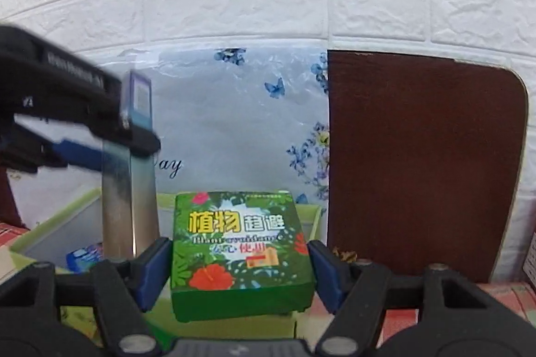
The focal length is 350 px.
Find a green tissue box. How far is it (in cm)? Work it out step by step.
Pixel: (240, 257)
Edges: (172, 258), (306, 248)
Apparent size = sqrt((306 - 172)**2 + (258 - 248)**2) = 134 px
Real size ~ 5.0 cm
Depth = focal length * real size / apparent size = 350 * 5.0 / 134 = 13.1 cm
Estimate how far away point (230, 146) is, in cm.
34.6
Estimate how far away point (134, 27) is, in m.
0.36
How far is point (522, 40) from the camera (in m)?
0.24
